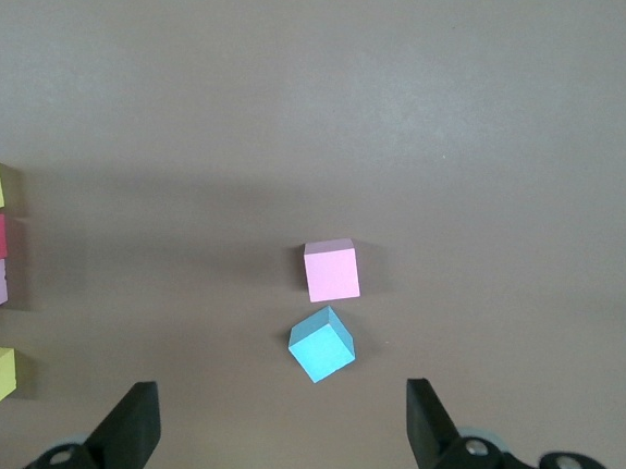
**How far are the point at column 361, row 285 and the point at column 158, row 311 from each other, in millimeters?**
281 millimeters

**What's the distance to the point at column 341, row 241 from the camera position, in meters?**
0.539 meters

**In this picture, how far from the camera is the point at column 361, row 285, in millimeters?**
563 millimeters

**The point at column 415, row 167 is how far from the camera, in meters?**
0.528 meters

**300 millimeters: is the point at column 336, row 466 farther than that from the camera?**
yes

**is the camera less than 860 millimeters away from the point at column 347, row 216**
yes

